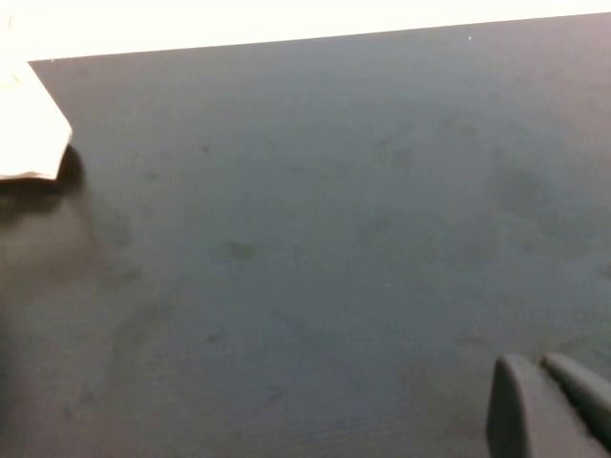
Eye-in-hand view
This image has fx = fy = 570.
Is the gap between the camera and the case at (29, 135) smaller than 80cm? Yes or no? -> Yes.
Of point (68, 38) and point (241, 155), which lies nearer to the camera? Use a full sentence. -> Between point (241, 155) and point (68, 38), the nearer to the camera turns out to be point (241, 155).
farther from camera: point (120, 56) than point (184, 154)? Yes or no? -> Yes.
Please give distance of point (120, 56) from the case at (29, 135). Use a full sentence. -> Point (120, 56) and the case at (29, 135) sit about 12.7cm from each other.
